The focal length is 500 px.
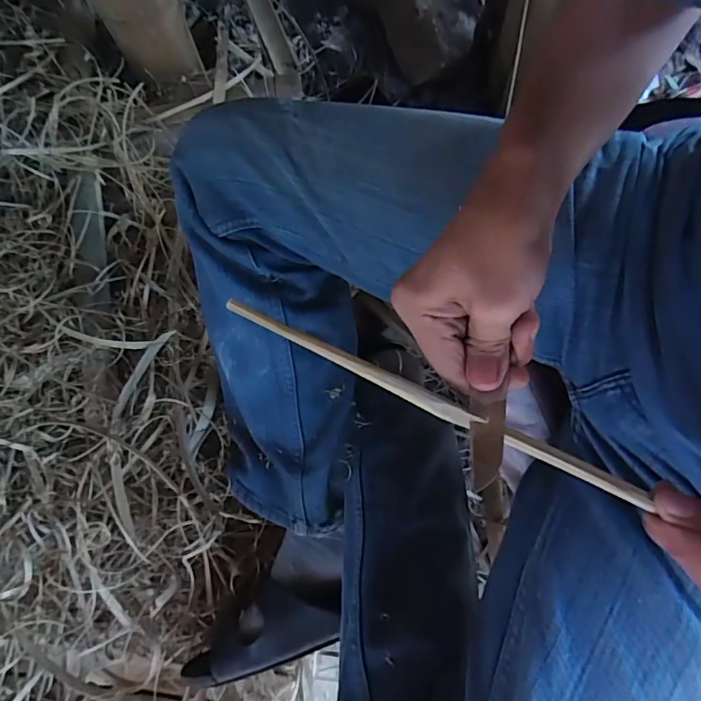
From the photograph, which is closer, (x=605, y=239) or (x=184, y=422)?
(x=605, y=239)

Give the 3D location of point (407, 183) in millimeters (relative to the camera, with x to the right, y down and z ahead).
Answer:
(43, -127, 380)

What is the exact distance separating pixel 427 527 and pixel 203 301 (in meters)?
0.318

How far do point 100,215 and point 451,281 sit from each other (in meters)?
0.539

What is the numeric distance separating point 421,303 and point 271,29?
61.8 centimetres

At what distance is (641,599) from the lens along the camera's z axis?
31.9 cm

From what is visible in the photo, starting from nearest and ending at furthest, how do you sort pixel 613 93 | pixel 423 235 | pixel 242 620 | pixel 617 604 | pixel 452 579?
1. pixel 613 93
2. pixel 617 604
3. pixel 423 235
4. pixel 452 579
5. pixel 242 620

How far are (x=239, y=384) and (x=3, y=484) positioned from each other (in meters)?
0.284

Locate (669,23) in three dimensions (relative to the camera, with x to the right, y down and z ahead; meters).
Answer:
(0.186, -0.191, 0.293)

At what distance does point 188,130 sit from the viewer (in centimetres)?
41.7

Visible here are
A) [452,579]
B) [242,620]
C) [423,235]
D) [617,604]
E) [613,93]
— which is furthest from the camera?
[242,620]

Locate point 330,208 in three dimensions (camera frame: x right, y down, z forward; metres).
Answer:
(-0.016, -0.113, 0.399)

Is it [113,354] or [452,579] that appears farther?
[113,354]

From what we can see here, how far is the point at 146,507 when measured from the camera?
0.573 meters

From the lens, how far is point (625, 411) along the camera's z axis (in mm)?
337

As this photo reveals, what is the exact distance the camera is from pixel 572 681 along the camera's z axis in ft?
1.051

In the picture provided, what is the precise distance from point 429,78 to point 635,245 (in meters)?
0.523

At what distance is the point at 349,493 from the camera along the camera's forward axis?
0.509 m

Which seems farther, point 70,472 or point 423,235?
point 70,472

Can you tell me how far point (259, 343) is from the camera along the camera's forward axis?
1.592 feet

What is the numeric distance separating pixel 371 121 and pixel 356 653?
1.415 feet

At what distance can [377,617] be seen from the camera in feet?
1.381

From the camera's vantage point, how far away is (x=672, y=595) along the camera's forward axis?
1.024 ft
